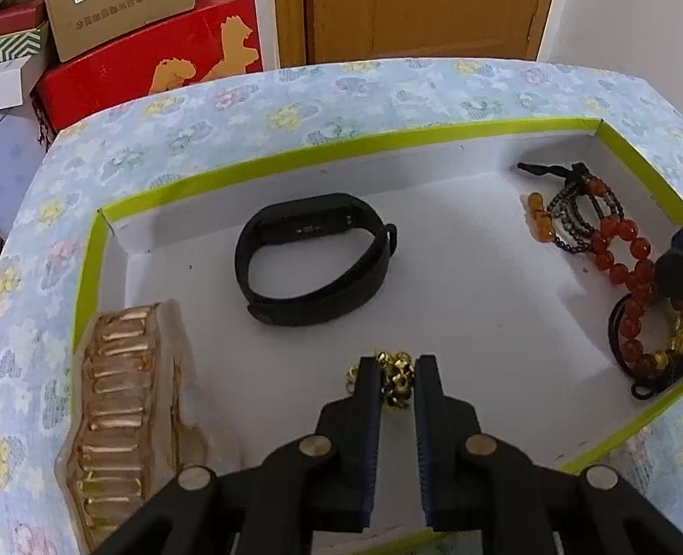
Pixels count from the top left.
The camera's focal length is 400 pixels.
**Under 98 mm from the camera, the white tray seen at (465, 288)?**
nope

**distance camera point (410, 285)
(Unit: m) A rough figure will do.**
Depth: 0.16 m.

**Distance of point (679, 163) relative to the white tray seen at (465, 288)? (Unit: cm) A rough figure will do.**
Close to 24 cm.

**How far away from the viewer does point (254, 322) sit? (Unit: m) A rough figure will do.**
About 0.15 m.

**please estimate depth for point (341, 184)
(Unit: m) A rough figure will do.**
The depth is 0.18 m.

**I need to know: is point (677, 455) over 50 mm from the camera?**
yep

